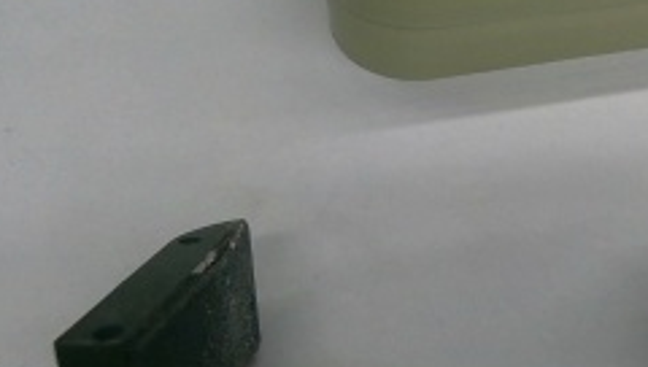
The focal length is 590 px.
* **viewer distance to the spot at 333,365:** 9.9cm
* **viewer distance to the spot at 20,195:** 12.8cm
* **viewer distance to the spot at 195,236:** 8.8cm
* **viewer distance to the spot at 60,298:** 11.4cm
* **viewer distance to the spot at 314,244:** 11.2cm
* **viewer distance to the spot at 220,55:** 14.1cm
